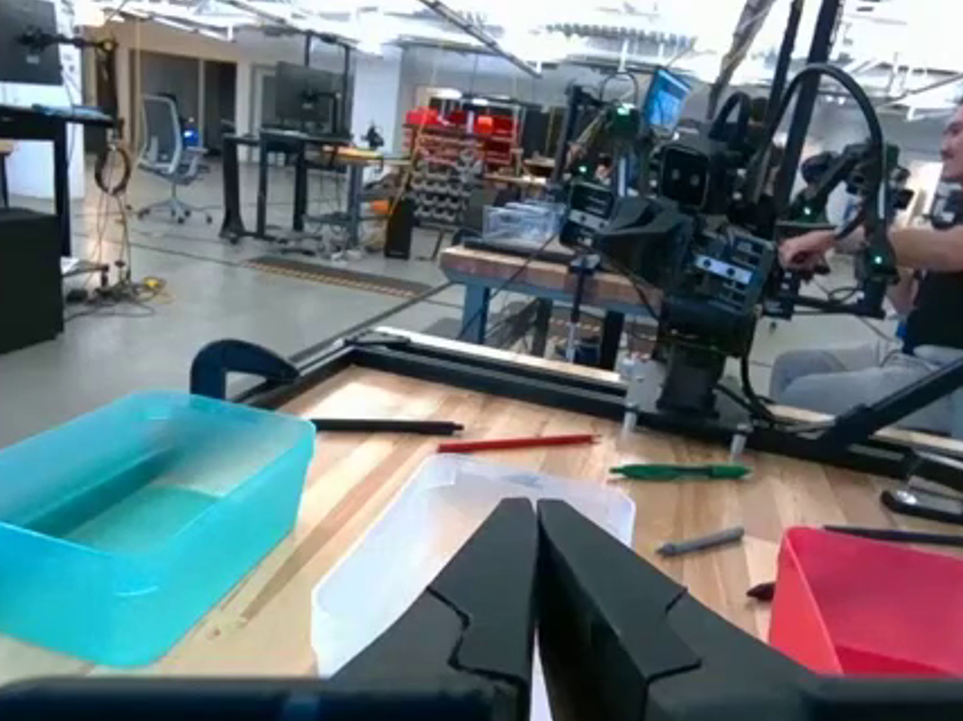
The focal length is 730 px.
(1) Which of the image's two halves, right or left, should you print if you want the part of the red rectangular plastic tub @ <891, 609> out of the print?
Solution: left
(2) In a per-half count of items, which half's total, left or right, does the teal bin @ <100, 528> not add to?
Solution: right
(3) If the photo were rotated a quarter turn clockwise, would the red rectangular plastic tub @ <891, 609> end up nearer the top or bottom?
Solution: bottom
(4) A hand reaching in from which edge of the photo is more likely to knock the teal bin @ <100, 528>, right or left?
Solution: left
